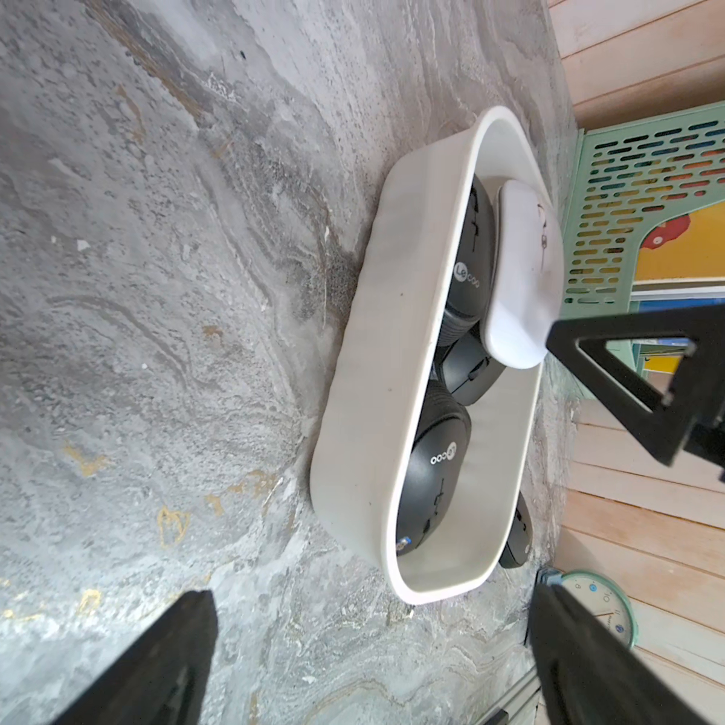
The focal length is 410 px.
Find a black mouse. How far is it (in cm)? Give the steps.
Pixel: (445, 421)
Edge pixels: (416, 547), (451, 396)
Span in pixels = √((451 - 416)² + (547 - 396)²) = 155 px
Real span ≈ 8.5 cm
Depth = focal length × real span / span in pixels = 410 × 8.5 / 155 = 22.5 cm
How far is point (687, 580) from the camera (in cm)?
62.4
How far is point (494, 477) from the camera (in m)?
0.29
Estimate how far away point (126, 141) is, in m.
0.14
